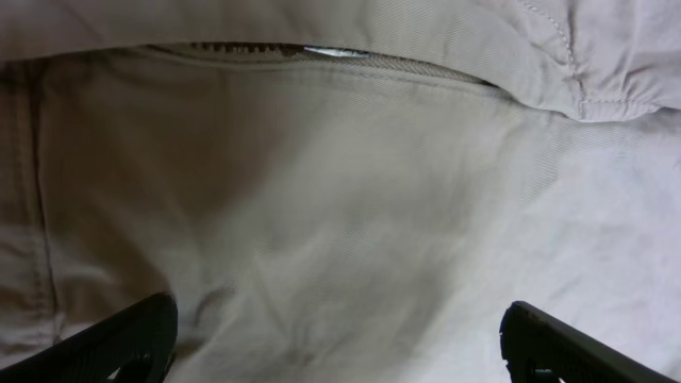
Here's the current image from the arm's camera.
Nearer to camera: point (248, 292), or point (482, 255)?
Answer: point (248, 292)
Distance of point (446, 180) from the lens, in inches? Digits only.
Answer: 4.9
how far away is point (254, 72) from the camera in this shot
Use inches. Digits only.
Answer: 3.8
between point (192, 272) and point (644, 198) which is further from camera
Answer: point (644, 198)
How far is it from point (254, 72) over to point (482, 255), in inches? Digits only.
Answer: 4.3
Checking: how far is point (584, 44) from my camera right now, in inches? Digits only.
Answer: 4.8
